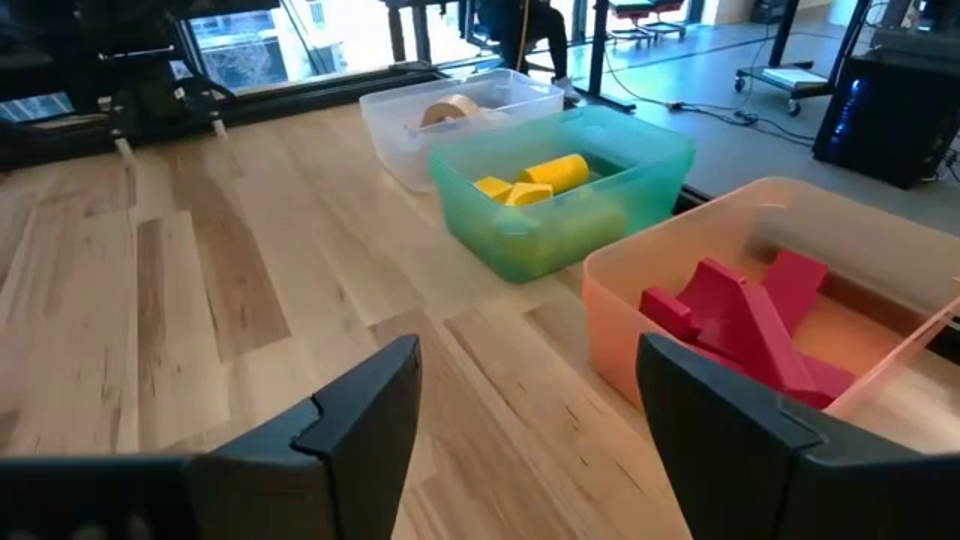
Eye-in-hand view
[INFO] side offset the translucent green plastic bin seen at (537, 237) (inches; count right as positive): 0.8
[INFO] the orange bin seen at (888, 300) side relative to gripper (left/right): right
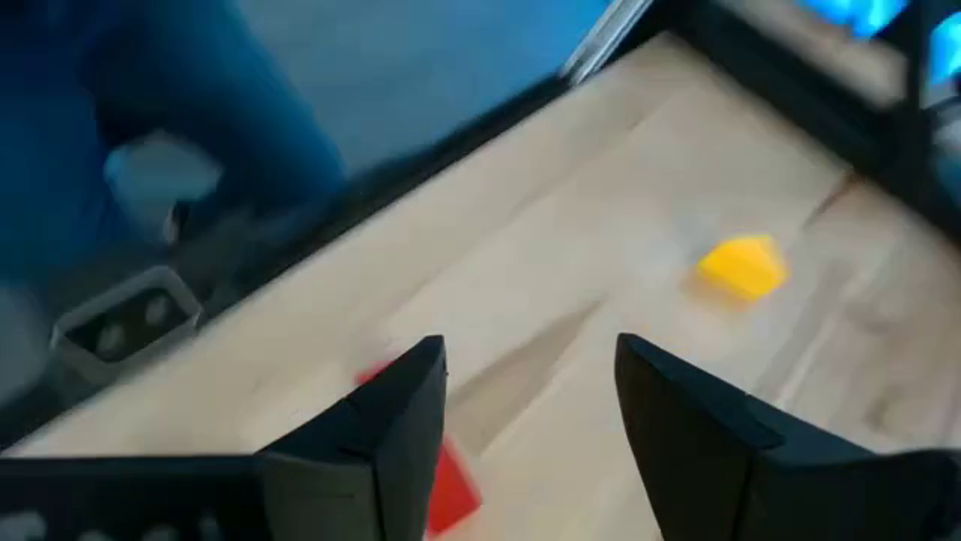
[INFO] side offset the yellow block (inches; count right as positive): 5.3
